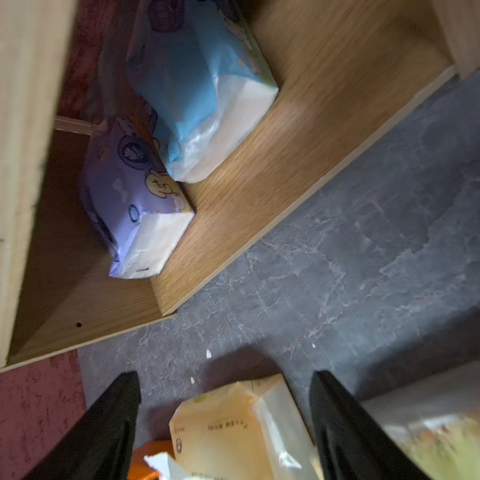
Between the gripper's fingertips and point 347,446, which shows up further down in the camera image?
point 347,446
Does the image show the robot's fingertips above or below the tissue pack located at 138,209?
below
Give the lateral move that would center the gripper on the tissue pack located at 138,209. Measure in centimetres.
left: 7.0
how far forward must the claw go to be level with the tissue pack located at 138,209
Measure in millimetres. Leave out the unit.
148
